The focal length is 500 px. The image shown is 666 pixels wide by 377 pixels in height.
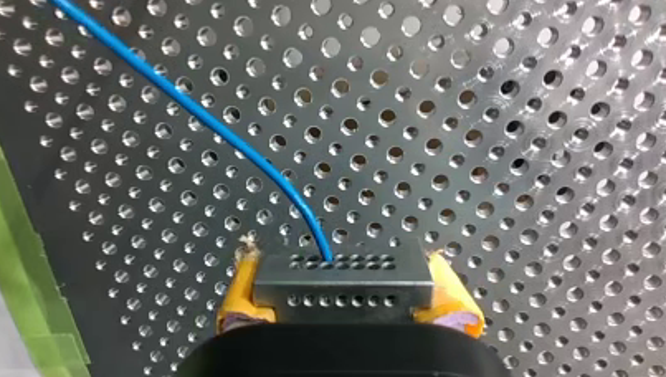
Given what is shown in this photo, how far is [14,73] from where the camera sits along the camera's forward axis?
0.27m

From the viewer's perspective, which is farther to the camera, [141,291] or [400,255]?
[141,291]

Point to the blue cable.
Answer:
(180, 96)

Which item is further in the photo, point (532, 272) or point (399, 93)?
point (532, 272)

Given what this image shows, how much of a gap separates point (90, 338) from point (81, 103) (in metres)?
0.15

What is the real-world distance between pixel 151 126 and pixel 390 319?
0.20 metres

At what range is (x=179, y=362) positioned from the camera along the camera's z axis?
322 millimetres

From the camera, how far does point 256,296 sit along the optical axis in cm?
11.1

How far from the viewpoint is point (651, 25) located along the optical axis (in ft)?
0.74

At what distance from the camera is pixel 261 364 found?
7.6cm

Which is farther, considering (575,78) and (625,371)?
(625,371)

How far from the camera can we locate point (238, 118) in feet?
0.89

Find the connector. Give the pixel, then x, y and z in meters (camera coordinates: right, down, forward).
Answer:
(342, 278), at (0.002, 0.020, 0.111)

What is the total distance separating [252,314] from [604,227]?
219 millimetres

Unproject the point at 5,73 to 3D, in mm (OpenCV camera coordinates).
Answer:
(-176, -62, 271)

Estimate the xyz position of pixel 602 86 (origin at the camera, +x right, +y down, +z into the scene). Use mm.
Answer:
(127, -48, 238)

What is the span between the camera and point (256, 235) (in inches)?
11.22

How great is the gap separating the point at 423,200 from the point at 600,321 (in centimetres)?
12.1

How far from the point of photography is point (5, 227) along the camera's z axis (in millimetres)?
304
